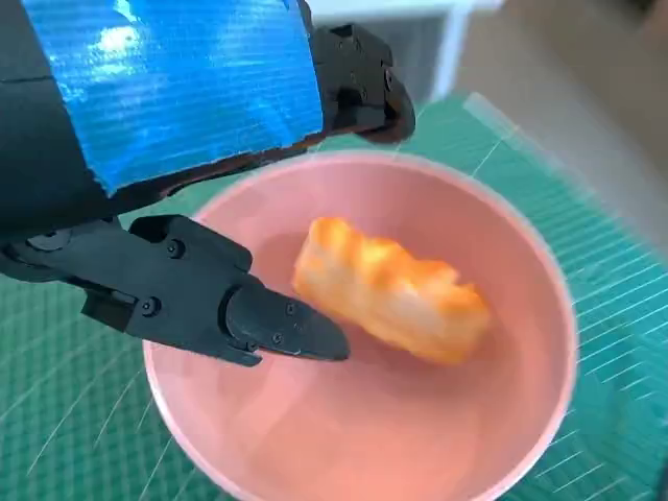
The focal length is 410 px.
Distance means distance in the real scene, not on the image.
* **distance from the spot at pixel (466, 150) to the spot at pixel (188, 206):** 0.295 m.
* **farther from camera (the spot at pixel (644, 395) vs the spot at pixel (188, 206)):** The spot at pixel (188, 206).
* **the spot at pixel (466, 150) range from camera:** 0.446 m.
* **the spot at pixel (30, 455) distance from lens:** 0.238 m.
